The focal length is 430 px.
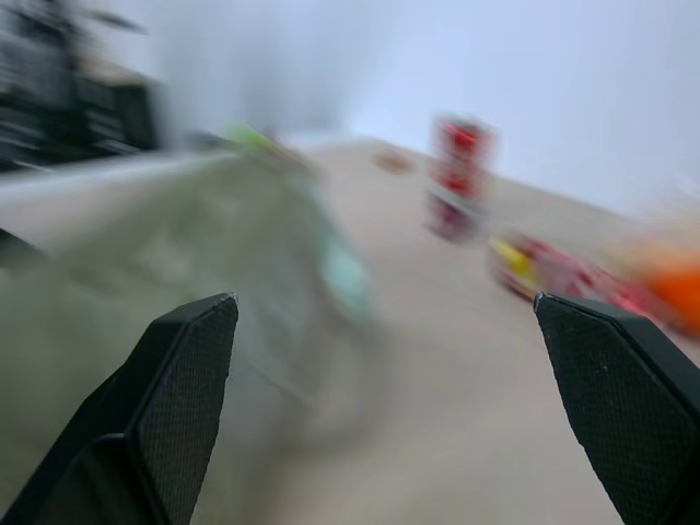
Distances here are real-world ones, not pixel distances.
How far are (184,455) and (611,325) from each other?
7.6 centimetres

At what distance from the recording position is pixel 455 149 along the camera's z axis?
0.488 meters

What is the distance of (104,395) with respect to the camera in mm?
62

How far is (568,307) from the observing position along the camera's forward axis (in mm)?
88

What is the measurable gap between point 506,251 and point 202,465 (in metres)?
0.393

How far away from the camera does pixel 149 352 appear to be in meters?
0.069

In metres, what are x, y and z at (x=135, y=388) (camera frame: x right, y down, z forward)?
(-0.030, 0.018, 0.062)

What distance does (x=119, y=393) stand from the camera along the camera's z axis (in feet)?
0.203

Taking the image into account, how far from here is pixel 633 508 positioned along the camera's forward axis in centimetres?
6.8

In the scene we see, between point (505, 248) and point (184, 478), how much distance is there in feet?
1.315

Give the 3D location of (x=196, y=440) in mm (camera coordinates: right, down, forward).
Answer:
(-26, 31, 75)

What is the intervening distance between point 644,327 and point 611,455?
0.075ft

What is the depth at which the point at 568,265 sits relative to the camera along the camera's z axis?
0.374 m

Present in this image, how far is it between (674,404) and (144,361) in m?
0.078

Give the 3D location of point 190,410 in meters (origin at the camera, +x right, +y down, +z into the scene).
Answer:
(-0.026, 0.025, 0.073)

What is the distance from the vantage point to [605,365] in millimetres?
75

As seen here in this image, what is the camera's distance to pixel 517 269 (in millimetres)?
406
